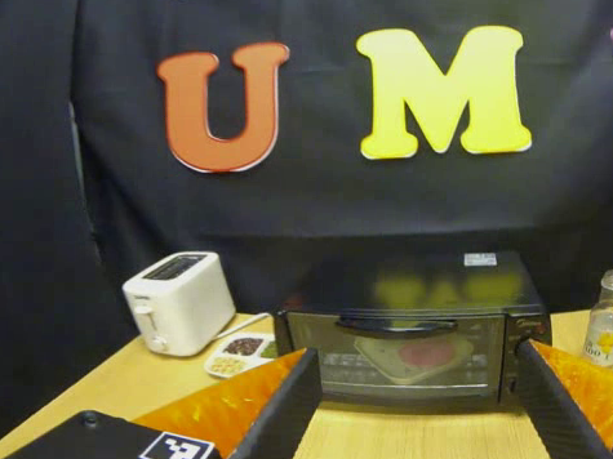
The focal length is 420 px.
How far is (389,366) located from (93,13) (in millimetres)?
1015

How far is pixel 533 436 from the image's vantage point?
0.380 meters

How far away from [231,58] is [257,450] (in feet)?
2.755

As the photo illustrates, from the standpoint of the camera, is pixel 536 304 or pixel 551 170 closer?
pixel 536 304

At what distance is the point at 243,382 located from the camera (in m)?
0.131

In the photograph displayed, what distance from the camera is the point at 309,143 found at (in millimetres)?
791

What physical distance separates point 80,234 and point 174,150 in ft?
1.070

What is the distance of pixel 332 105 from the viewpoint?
2.518 feet

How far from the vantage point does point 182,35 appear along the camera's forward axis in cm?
78.5

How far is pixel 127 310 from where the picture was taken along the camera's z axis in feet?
3.241

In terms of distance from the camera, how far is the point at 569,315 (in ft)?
2.010

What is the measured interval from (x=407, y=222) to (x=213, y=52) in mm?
567

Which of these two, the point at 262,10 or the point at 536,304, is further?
the point at 262,10

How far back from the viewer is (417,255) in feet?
1.914

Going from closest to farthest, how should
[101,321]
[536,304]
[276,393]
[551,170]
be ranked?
1. [276,393]
2. [536,304]
3. [551,170]
4. [101,321]

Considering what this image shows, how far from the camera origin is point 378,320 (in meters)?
0.433

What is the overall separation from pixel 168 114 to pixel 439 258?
64.5cm

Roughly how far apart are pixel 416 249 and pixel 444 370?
370 mm

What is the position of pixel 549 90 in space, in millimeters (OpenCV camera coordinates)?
(459, -302, 650)

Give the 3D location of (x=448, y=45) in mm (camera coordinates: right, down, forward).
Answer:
(261, -406, 691)

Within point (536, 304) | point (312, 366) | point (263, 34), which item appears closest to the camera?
point (312, 366)

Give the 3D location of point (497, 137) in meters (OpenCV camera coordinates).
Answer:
(0.358, -0.197, 0.700)

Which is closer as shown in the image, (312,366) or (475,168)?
(312,366)
